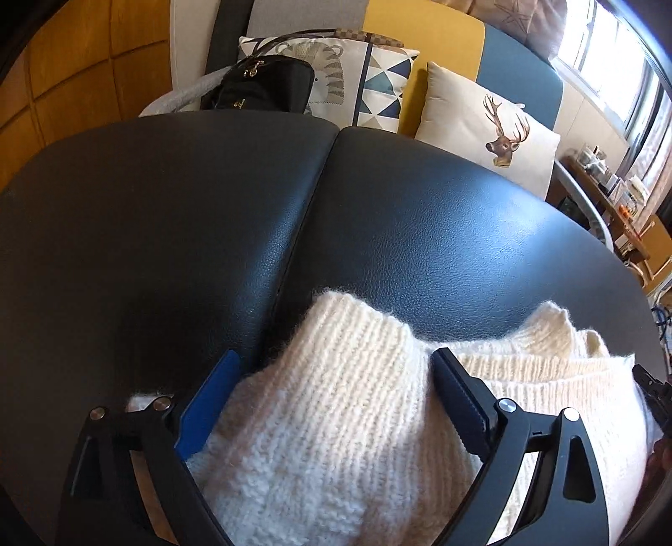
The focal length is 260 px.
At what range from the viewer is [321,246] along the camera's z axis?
0.567ft

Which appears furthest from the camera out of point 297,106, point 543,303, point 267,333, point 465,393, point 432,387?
point 297,106

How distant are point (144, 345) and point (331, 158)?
22.9cm

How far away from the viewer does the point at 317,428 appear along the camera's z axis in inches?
3.45

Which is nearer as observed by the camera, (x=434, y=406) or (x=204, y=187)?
(x=434, y=406)

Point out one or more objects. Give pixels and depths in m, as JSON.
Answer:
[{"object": "black handbag", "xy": [265, 88], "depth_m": 0.492}, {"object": "black padded desk", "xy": [420, 235], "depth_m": 0.194}, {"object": "cream knit sweater", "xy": [336, 420], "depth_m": 0.091}, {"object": "deer cushion", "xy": [492, 139], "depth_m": 0.550}]

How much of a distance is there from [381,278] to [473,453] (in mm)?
119

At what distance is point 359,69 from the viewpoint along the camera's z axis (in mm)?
505

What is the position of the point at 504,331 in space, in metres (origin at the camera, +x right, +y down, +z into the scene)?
(0.125, 0.037, 0.153)

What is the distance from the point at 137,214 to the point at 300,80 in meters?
0.522

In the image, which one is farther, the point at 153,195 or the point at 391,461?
the point at 153,195

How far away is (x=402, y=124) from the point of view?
0.655 meters

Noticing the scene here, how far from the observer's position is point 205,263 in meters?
0.152

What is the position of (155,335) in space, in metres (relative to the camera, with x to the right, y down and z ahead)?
(-0.101, 0.032, 0.120)

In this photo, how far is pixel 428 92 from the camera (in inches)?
22.29

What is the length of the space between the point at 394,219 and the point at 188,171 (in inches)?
7.75

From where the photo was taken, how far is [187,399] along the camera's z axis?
0.072 m

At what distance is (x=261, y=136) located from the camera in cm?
25.5
